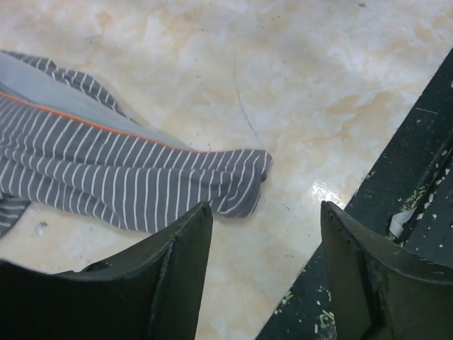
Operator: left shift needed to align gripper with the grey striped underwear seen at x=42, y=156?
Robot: yes
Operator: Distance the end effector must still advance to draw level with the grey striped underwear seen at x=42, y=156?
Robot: 57 mm
